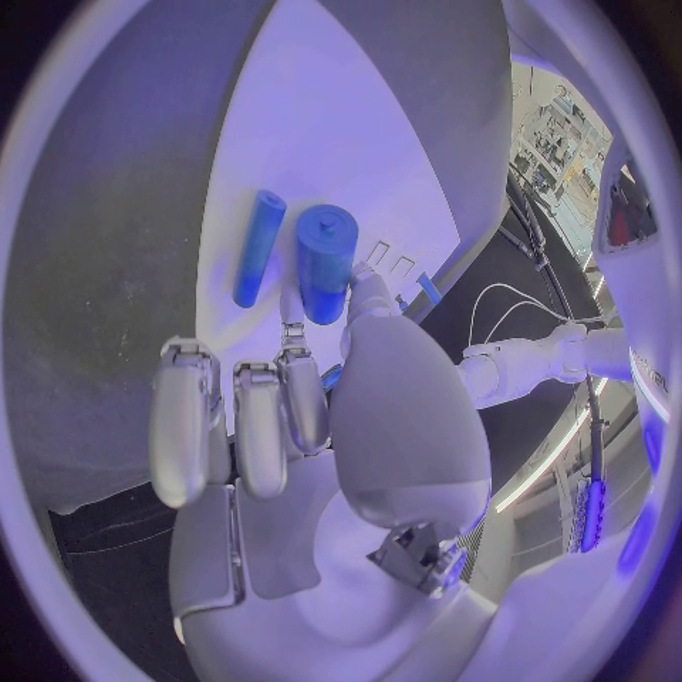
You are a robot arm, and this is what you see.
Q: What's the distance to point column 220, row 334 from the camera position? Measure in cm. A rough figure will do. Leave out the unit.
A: 12
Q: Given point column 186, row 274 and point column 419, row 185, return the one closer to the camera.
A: point column 186, row 274
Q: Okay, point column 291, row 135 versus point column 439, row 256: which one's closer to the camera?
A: point column 291, row 135
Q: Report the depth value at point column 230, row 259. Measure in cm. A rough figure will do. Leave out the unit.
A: 9
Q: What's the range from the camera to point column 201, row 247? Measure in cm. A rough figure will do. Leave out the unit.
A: 7
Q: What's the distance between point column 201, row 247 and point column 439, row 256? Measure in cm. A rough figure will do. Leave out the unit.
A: 34
